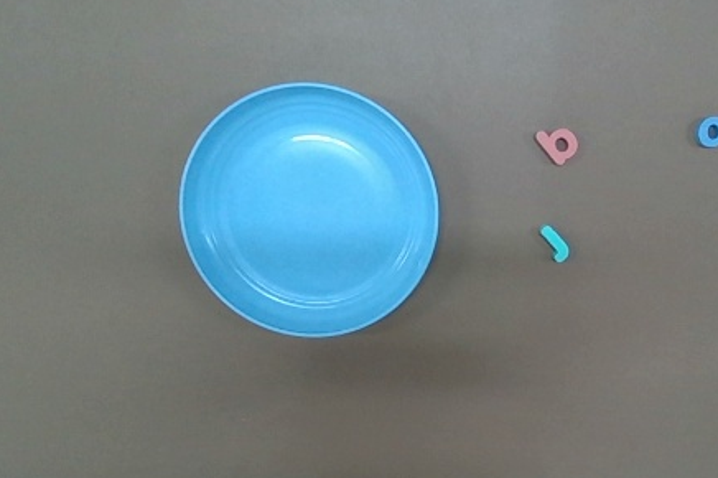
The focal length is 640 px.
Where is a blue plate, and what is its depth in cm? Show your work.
Position in the image: (312, 196)
Opposite edges: (180, 210), (438, 210)
Size in the image = 438 - 180 = 258 px
True size: about 19.8 cm
Distance = focal length * true size / size in the image = 640 * 19.8 / 258 = 49.1 cm
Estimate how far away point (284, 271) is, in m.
0.52
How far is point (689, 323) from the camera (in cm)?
55.8
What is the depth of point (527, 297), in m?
0.54
